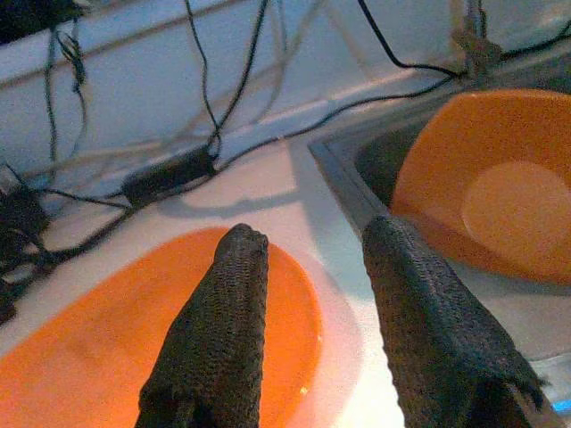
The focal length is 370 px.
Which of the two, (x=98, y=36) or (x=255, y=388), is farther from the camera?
(x=98, y=36)

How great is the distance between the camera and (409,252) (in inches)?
3.00

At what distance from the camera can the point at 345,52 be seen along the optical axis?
51.2 centimetres

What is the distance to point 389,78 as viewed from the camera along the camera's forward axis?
1.746 ft

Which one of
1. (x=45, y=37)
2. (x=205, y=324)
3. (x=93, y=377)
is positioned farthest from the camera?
(x=45, y=37)

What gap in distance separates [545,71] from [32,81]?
678 mm

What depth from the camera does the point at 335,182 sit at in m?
0.374

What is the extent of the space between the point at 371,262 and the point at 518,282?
152 mm

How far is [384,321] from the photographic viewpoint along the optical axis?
3.27 inches

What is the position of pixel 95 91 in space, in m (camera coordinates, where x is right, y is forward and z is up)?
(-0.264, 0.484, 0.171)

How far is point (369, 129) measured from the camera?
477 millimetres

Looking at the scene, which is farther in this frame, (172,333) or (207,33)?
(207,33)

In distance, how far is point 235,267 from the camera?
0.078 metres

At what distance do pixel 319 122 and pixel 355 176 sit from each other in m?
0.197

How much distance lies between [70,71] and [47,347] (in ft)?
1.213

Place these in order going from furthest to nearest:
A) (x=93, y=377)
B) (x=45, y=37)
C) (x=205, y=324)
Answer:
(x=45, y=37) → (x=93, y=377) → (x=205, y=324)

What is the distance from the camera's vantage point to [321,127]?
21.18 inches

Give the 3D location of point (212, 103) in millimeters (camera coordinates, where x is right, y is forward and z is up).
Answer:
(-109, 508, 160)

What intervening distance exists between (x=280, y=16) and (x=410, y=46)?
19.5cm

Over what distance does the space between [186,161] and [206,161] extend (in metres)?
0.028

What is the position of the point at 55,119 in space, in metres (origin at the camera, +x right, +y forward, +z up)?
(-0.327, 0.495, 0.136)

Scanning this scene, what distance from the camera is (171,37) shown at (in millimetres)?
462

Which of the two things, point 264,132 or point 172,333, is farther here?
point 264,132
